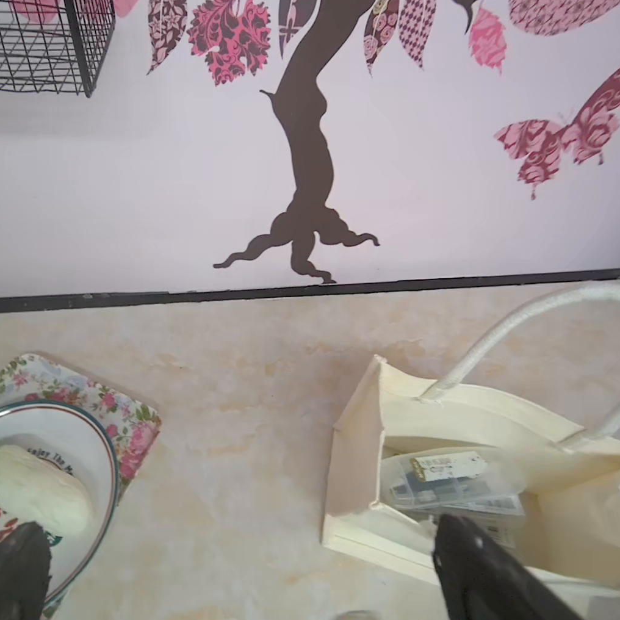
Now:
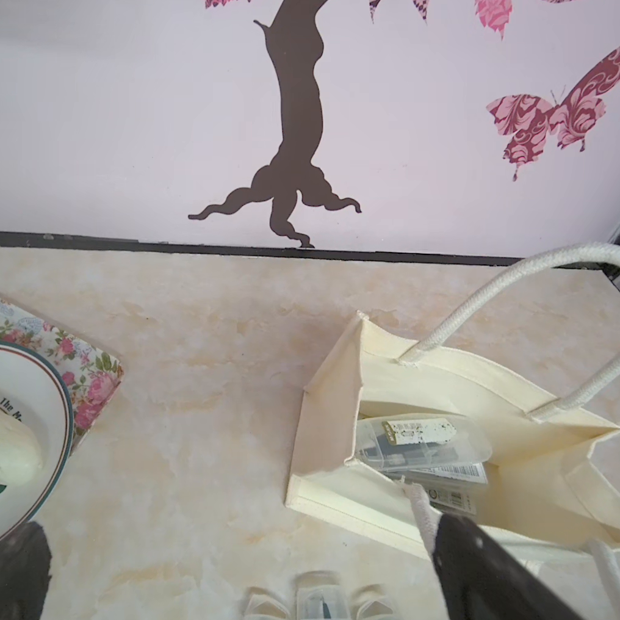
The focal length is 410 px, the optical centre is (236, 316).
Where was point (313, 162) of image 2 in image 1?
[327, 204]
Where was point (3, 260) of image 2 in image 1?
[49, 322]
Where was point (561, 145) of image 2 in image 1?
[577, 161]
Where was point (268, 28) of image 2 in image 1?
[273, 95]
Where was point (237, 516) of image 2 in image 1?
[276, 557]
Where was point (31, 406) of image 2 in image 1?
[80, 460]
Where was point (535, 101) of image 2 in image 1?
[543, 124]
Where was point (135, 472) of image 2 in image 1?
[177, 517]
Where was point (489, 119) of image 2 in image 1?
[498, 146]
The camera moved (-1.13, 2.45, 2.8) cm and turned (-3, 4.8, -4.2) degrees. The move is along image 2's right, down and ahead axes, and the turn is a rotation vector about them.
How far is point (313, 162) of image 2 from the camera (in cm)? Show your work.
In image 1: (327, 204)
Lens distortion: small, but non-square pixels can throw off triangulation
Depth: about 54.1 cm
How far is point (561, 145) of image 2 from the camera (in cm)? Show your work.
In image 1: (577, 161)
Lens distortion: small, but non-square pixels can throw off triangulation
Depth: about 57.4 cm
